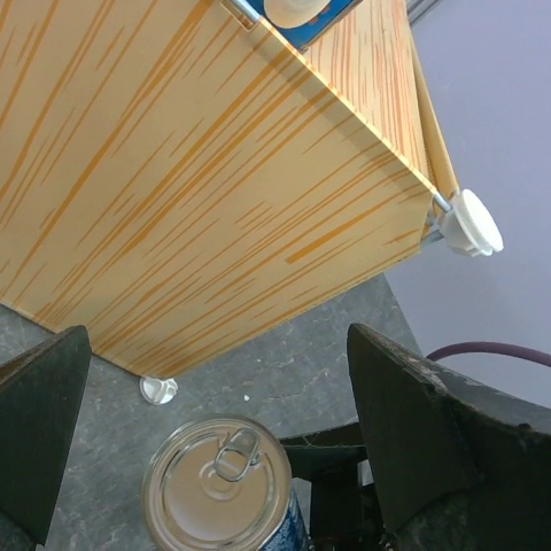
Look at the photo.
end effector tip to the can @ column 217, row 487 distance ... 135mm
end effector tip to the white corner cap @ column 470, row 230 distance ... 145mm
